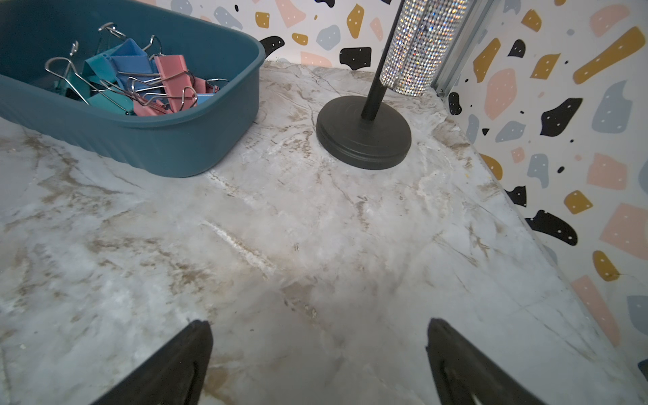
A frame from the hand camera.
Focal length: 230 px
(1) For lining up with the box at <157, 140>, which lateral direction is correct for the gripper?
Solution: left
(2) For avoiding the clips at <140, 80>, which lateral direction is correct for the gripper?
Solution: right
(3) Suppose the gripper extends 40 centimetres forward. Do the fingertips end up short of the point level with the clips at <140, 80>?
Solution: No.
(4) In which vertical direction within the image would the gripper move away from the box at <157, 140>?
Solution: down
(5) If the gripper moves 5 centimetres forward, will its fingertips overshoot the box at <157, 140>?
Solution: No.
